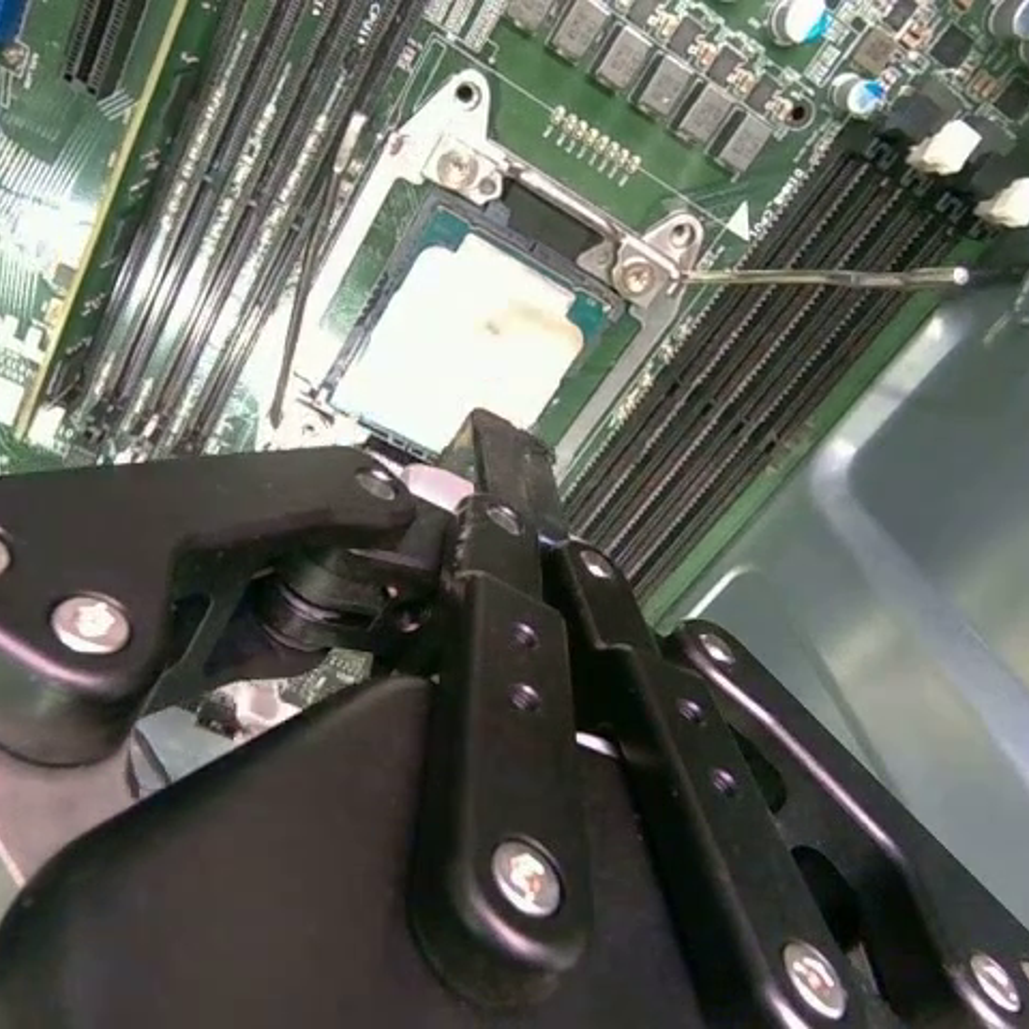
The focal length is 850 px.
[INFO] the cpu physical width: 44mm
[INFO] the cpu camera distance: 194mm
